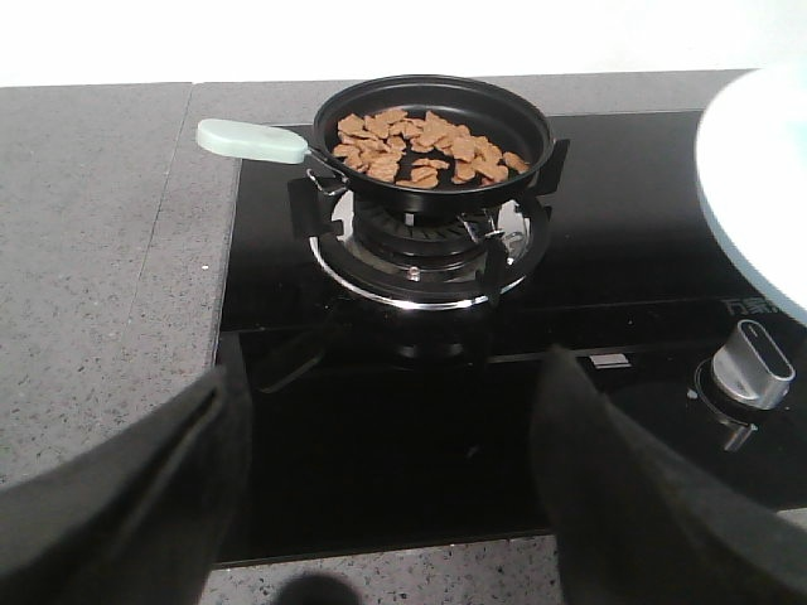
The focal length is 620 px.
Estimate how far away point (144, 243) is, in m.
0.464
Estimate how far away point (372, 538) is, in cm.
30.3
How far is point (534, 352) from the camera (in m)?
0.390
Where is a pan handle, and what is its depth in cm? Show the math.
Pixel: (225, 138)
Edges: (197, 134), (307, 149)
Size in the image = √((307 - 197)² + (149 - 134)²) = 111 px
Physical size ≈ 6.2 cm
Depth = focal length × physical size / size in the image = 620 × 6.2 / 111 = 34.6 cm
